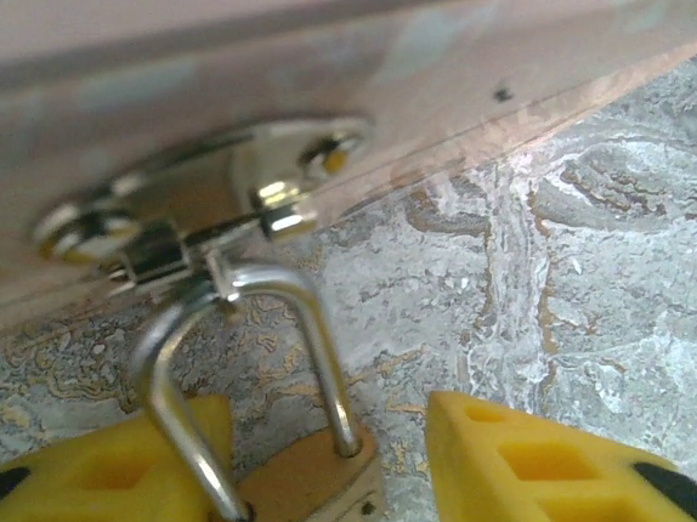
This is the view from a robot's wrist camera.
Tell me how the hand must move, in its own frame, to be at the small brass padlock seen at (x=322, y=482). Report lengths in cm. Answer: 0.0 right, 0.6 down and 1.0 back
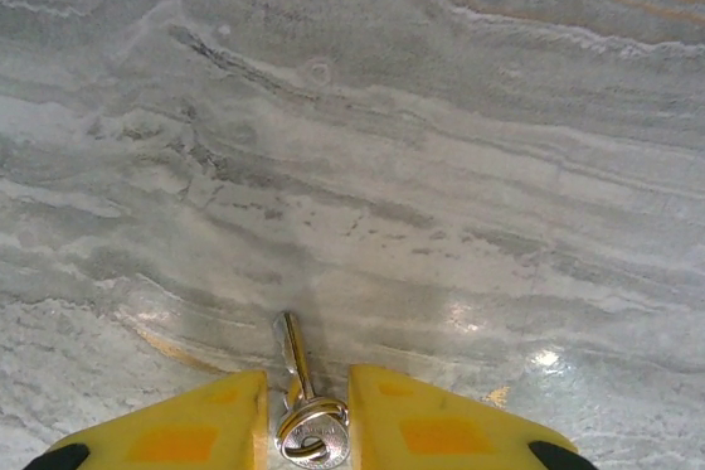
Tell me how the hand must move, in its own frame, to be at the thin greyish metal key seen at (x=311, y=439). Report lengths in cm. Answer: 0.0 right, 1.1 down and 0.2 back
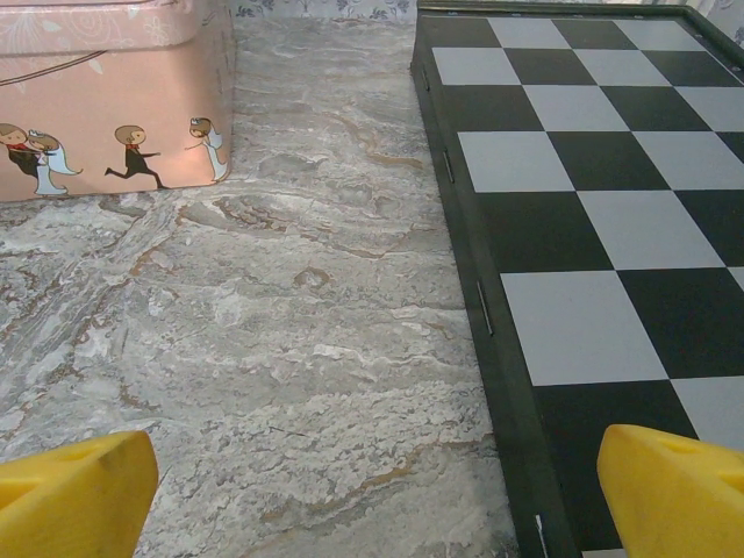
Tell me how the hand must move, in its own frame, to be at the pink tin seen at (x=117, y=86). Report lengths in cm. Answer: 10.5 left, 6.3 up and 12.8 forward
